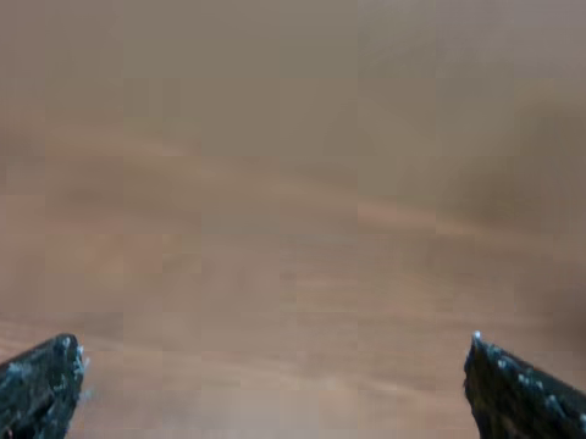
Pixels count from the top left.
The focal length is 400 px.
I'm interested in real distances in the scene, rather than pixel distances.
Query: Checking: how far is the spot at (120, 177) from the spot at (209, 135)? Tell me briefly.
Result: 14.6 cm
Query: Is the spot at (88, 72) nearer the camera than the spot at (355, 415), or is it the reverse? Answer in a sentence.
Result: The nearer one is the spot at (355, 415).
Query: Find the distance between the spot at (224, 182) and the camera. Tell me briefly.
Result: Roughly 60.2 cm.
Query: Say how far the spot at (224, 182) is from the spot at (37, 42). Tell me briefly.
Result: Estimated: 31.1 cm.
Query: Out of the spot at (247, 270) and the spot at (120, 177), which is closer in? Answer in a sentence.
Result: That's the spot at (247, 270).
